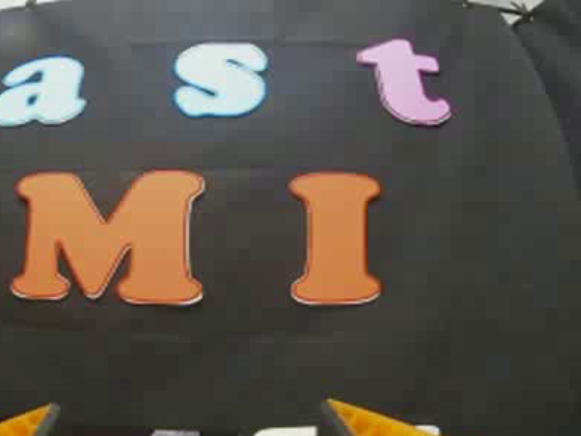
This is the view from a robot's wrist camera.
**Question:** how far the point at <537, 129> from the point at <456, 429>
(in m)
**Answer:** 0.746 meters

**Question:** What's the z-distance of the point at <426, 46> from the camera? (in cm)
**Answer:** 106.0 centimeters

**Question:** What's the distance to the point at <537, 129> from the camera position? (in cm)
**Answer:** 98.6 centimeters

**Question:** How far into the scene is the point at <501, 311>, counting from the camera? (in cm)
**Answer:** 89.2 centimeters

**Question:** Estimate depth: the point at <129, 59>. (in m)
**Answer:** 0.945 meters

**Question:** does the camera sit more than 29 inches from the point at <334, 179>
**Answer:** Yes

